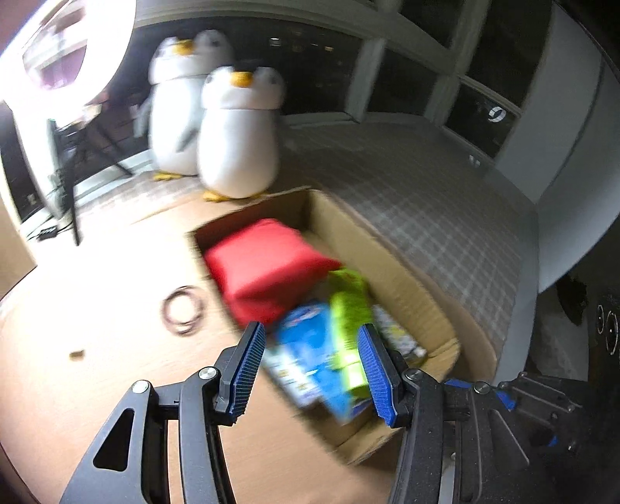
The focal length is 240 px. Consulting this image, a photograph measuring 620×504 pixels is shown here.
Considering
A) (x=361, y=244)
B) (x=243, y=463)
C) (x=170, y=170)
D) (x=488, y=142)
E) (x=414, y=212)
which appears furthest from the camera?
(x=488, y=142)

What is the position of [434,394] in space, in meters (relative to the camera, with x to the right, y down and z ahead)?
(0.041, 0.043, 0.064)

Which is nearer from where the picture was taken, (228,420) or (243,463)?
(228,420)

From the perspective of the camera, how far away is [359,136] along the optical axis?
2.061ft

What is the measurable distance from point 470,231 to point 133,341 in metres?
0.617

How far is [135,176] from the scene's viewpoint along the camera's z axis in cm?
36.4

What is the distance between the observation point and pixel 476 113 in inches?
34.73

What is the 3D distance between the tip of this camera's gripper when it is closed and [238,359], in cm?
5.4

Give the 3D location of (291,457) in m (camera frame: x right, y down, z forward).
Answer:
(-0.018, 0.174, 0.164)

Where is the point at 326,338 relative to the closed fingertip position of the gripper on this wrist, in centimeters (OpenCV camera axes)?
(1.3, 2.9, 7.0)

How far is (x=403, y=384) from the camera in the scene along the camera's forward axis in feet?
0.242

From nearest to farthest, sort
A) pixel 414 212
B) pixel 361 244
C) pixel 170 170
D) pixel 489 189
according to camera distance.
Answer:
1. pixel 361 244
2. pixel 170 170
3. pixel 414 212
4. pixel 489 189

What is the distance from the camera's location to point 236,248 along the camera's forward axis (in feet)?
0.744

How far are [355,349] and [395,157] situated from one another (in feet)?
1.901

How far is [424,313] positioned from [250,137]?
29.6 centimetres

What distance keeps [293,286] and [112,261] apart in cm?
26.3

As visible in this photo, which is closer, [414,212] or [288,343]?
[288,343]

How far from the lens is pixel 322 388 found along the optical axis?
0.175 metres

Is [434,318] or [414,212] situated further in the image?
[414,212]

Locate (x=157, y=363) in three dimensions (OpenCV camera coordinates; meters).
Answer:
(-0.156, 0.100, 0.191)

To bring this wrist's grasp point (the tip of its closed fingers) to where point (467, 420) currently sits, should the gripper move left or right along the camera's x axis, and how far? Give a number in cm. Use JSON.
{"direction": "right", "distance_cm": 5.3}

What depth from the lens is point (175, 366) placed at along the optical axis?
19.4 centimetres

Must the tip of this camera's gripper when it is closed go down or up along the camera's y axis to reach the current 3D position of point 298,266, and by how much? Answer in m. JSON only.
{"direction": "up", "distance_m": 0.033}

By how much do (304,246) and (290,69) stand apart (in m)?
0.562

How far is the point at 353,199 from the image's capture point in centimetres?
41.0

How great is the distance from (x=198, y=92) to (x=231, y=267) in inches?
11.36

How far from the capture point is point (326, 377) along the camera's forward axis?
18.0cm
